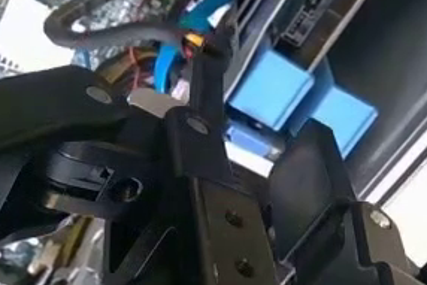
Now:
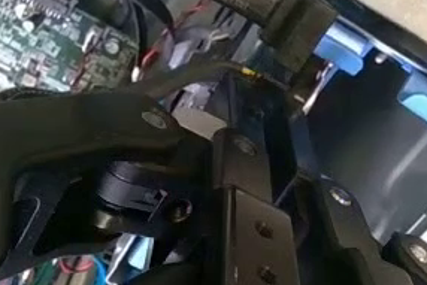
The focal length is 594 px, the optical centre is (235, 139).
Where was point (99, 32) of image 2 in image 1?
out of view
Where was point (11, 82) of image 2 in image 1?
out of view
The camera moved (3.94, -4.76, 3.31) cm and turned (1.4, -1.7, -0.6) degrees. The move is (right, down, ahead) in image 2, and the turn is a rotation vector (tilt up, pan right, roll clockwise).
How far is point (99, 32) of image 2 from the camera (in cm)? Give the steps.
Match in image 1: out of view, so can't triangulate
Depth ≈ 29.2 cm
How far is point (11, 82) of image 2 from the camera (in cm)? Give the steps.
Match in image 1: out of view, so can't triangulate
Depth ≈ 30.8 cm
